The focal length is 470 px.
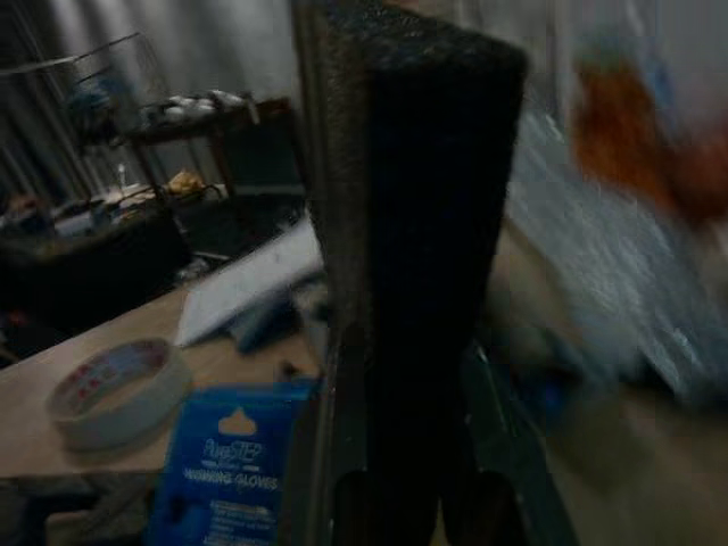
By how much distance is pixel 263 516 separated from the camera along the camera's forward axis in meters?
0.14

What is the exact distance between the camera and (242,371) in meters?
0.31

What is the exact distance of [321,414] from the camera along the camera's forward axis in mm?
69

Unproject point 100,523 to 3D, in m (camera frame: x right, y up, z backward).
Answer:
(-0.107, -0.100, -0.185)

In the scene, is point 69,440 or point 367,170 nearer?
point 367,170

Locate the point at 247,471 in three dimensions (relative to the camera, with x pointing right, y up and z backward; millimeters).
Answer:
(-39, -64, -149)

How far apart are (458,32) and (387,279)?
3.6cm

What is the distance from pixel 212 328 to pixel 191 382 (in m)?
0.05

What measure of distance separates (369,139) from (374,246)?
1.4 centimetres

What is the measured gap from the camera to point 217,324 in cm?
36.3

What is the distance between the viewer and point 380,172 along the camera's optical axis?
2.25 inches

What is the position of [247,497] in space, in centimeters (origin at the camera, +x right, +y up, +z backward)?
(-3.8, -7.1, -14.6)

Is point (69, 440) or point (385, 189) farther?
point (69, 440)

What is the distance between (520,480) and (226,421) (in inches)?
4.67

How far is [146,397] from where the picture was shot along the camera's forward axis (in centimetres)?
29.0

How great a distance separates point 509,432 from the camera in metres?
0.07

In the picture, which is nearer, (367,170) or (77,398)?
(367,170)

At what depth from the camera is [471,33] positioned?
0.06 metres

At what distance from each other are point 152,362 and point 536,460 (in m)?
0.35

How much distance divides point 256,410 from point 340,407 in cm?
9.8

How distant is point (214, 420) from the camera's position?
158mm
